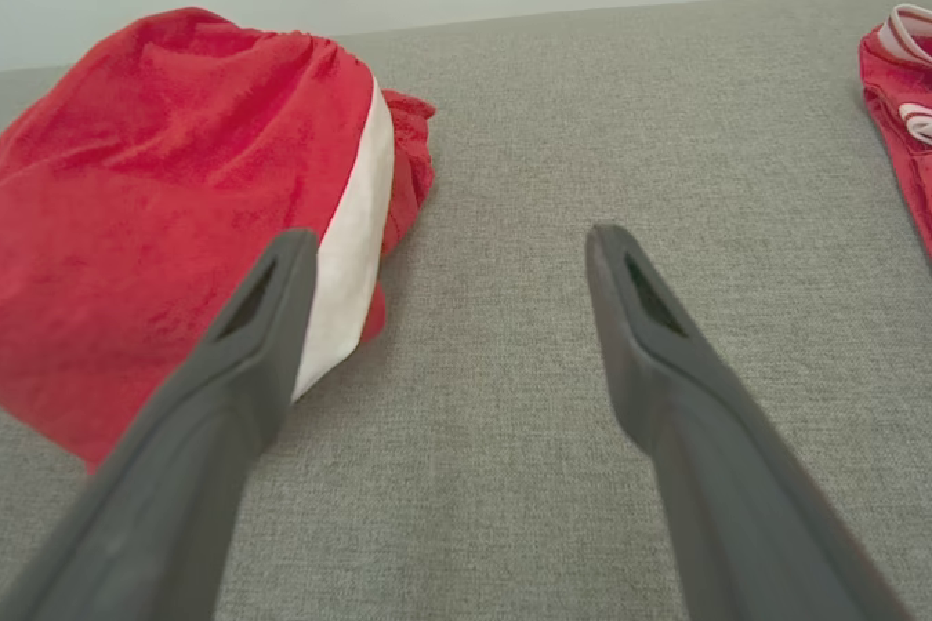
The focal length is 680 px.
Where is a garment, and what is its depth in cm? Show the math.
Position in the image: (218, 133)
Opposite edges: (54, 440), (318, 37)
Span in the image = sqrt((318 - 54)**2 + (440 - 37)**2) = 482 px
True span ~ 14.7 cm
Distance from the camera = focal length * true span / span in the image = 680 * 14.7 / 482 = 20.7 cm
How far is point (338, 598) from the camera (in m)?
0.175
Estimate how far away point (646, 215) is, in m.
0.259
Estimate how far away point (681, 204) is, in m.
0.261
